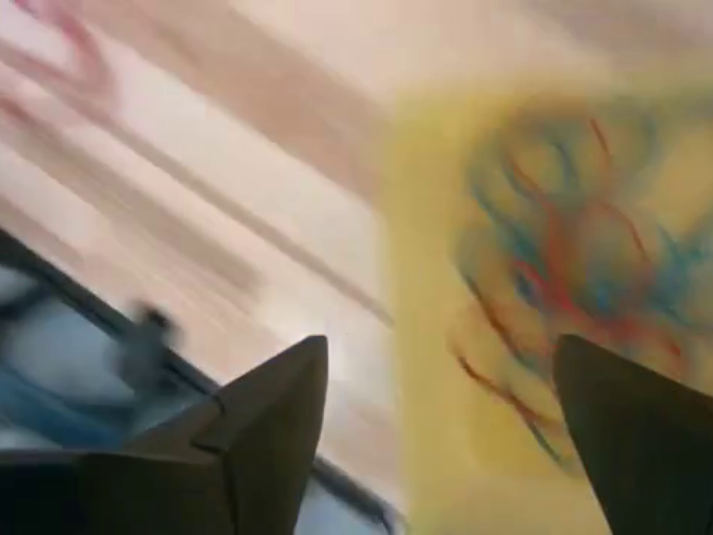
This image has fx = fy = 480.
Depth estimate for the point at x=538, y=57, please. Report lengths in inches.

6.4 inches

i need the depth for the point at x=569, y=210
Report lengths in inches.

6.9 inches

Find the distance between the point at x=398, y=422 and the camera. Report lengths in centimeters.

24.1 centimeters

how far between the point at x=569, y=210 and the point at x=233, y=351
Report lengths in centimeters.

18.5 centimeters

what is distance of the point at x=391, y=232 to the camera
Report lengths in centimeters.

20.8 centimeters

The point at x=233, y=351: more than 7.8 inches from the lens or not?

Yes

